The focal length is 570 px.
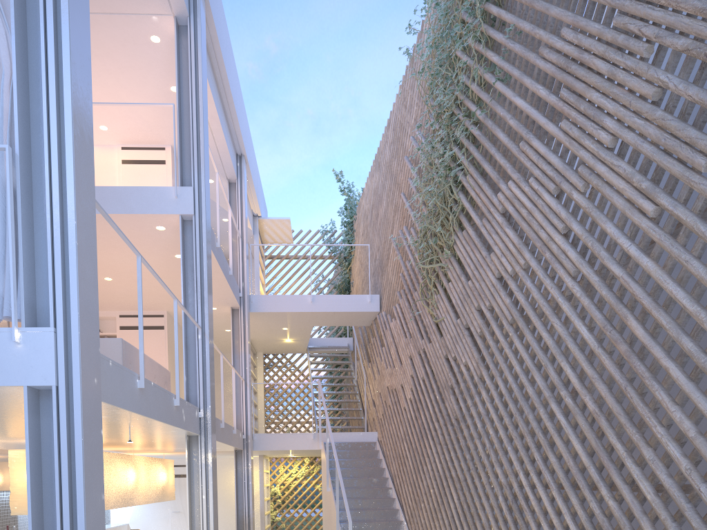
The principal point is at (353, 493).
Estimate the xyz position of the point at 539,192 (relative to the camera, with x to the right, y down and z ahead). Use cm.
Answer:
(75, -121, 228)

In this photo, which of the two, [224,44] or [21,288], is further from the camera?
[224,44]

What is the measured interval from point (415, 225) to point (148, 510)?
4848 millimetres

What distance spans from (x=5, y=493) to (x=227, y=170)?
344cm

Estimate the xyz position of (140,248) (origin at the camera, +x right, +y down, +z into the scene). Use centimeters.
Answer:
(-147, -169, 391)

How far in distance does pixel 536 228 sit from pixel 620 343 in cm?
79

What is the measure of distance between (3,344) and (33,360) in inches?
3.7

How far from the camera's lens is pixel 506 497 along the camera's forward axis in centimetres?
282

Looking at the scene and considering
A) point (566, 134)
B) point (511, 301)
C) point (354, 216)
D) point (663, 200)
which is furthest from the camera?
point (354, 216)

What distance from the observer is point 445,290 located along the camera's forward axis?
363cm

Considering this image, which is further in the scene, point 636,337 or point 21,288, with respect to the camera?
point 636,337

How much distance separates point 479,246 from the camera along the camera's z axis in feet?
9.56

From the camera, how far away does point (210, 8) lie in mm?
3613

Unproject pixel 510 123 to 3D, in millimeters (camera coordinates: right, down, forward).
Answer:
(699, -1645, 2528)

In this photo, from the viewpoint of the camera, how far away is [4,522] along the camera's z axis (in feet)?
15.7

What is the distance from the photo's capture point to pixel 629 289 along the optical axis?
1.75m

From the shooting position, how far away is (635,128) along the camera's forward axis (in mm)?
1707

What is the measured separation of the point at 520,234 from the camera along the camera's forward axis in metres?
2.59

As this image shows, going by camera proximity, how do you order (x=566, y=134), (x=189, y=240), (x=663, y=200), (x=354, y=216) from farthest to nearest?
(x=354, y=216), (x=189, y=240), (x=566, y=134), (x=663, y=200)

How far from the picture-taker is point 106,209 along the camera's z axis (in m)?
3.40

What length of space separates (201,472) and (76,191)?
6.61 ft

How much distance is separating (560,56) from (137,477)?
3.96m
